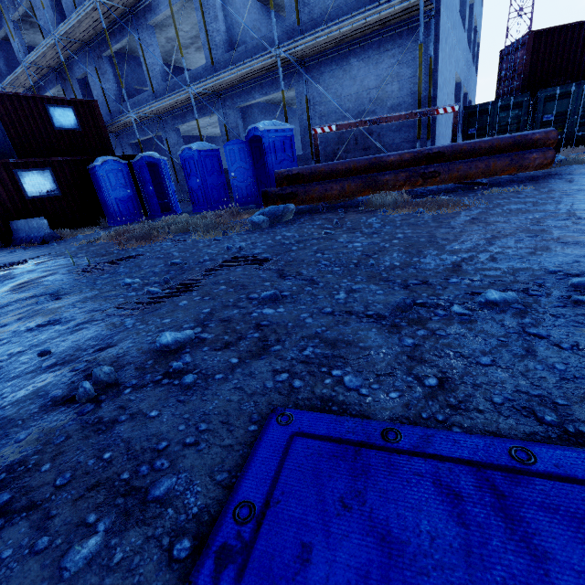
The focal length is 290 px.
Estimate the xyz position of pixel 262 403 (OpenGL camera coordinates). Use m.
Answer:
(-0.14, -0.51, -1.33)

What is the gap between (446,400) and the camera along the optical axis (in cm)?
120

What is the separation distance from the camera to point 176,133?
14383mm

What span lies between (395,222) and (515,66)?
1662cm

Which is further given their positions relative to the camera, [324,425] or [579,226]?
[579,226]

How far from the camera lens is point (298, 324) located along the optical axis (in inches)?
77.8

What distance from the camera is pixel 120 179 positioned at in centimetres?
1102

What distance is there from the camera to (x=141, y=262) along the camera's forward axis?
475 centimetres

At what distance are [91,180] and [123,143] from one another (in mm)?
6857

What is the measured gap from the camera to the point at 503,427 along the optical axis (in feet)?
3.45

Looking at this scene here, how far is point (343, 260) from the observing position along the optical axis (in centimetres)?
324

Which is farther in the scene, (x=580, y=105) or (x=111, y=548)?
(x=580, y=105)

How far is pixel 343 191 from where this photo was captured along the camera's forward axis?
6.92 meters

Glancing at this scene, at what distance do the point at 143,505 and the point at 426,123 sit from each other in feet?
35.8

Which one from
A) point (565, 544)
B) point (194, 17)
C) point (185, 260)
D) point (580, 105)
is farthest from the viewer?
point (194, 17)

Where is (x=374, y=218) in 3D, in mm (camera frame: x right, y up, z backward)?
(1453, 1323, -5195)

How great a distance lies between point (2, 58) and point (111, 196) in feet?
67.6

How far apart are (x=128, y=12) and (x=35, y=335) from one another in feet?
55.6

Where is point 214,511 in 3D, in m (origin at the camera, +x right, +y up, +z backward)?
(-0.25, -0.69, -0.92)

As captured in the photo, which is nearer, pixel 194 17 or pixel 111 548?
pixel 111 548

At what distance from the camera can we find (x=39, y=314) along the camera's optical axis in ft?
9.66

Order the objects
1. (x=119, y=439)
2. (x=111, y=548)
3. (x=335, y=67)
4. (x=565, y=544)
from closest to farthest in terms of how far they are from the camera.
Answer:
(x=565, y=544) → (x=111, y=548) → (x=119, y=439) → (x=335, y=67)

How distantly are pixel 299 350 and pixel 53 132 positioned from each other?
16242 mm
